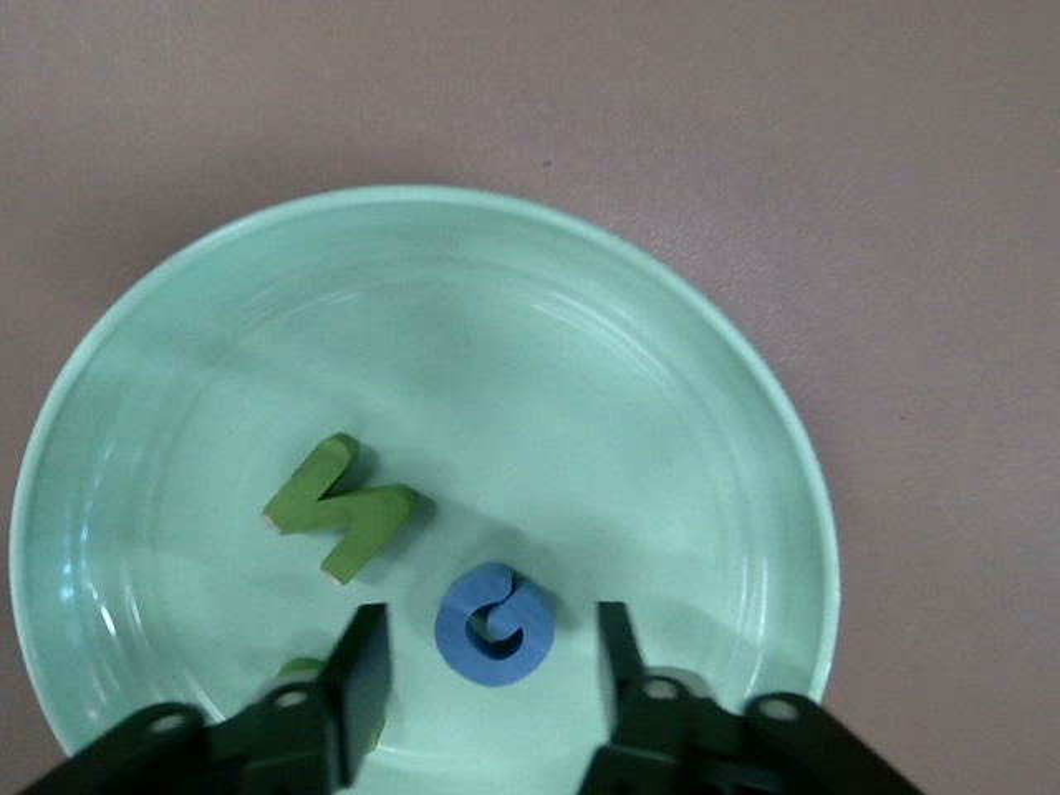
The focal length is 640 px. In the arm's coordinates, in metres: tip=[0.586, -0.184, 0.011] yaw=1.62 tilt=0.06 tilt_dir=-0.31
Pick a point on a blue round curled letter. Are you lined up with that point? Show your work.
Blue round curled letter: pixel (494, 625)
Spot straight below the gripper: (492, 622)
Error right in the picture ~ 0.000 m
Error up in the picture ~ -0.001 m
Picture right, in the arm's axes = (cos(yaw), sin(yaw)) = (cos(1.62), sin(1.62)) = (-0.049, 0.999)
Picture up, in the arm's axes = (-sin(yaw), cos(yaw)) = (-0.999, -0.049)
Move = error right * picture right + error up * picture up = 0.000 * (-0.049, 0.999) + (-0.001) * (-0.999, -0.049) = (0.001, 0.000) m
Target = tip + move = (0.586, -0.184) + (0.001, 0.000) = (0.587, -0.184) m
Distance to move = sqrt(0.001**2 + 0.000**2) = 0.001 m
Lined up (within 0.02 m)? 0.001 < 0.02, so yes
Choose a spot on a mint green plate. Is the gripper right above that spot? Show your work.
Mint green plate: pixel (598, 439)
Spot straight below the gripper: (492, 622)
Error right in the picture ~ 0.028 m
Error up in the picture ~ 0.048 m
Picture right, in the arm's axes = (cos(yaw), sin(yaw)) = (cos(1.62), sin(1.62)) = (-0.049, 0.999)
Picture up, in the arm's axes = (-sin(yaw), cos(yaw)) = (-0.999, -0.049)
Move = error right * picture right + error up * picture up = 0.028 * (-0.049, 0.999) + 0.048 * (-0.999, -0.049) = (-0.049, 0.026) m
Target = tip + move = (0.586, -0.184) + (-0.049, 0.026) = (0.537, -0.158) m
Distance to move = sqrt((-0.049)**2 + 0.026**2) = 0.055 m
Lined up (within 0.02 m)? 0.055 >= 0.02, so no
